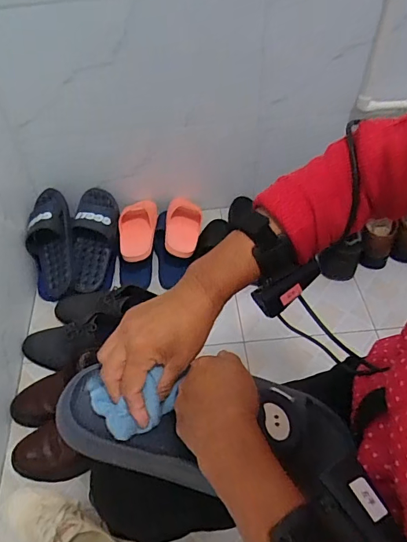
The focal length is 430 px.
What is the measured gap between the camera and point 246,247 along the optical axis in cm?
39.3

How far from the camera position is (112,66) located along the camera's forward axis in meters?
0.979

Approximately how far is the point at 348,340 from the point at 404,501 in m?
0.784

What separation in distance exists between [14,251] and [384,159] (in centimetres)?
90.8

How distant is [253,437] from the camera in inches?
11.85

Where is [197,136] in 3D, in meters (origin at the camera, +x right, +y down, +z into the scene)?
(-0.018, -0.377, 1.184)

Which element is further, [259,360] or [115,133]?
[115,133]

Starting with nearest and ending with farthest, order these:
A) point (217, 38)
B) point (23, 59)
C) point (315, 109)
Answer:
1. point (23, 59)
2. point (217, 38)
3. point (315, 109)

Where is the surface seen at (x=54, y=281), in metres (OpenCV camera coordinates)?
(-0.373, 0.025, 1.069)

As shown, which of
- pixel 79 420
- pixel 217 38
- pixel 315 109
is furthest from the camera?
pixel 315 109

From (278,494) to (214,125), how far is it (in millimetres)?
1040

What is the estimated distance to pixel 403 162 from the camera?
0.349 metres

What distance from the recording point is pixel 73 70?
947mm

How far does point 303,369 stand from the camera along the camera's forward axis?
0.957m

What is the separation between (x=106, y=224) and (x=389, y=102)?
0.766 meters

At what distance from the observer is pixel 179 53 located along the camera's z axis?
1029 mm

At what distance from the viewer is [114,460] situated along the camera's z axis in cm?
38.7

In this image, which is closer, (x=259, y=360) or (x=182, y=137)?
(x=259, y=360)

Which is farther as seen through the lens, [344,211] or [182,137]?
[182,137]

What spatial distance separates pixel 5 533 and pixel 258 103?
108.7cm

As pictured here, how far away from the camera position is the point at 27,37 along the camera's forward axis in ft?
2.878

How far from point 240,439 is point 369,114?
984mm

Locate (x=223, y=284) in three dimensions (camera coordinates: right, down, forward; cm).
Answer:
(1.8, 1.2, 39.1)
